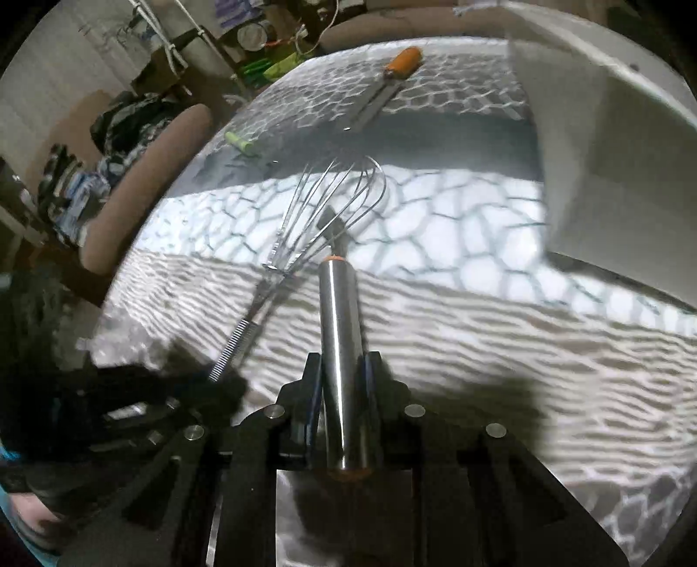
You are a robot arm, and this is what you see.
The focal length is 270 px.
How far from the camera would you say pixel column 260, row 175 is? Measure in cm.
25.9cm

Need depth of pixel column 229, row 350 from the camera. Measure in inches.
6.4in

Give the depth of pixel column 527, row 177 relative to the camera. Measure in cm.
14.5cm

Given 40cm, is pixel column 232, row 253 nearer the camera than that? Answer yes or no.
yes

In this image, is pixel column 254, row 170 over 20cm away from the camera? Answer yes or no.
yes

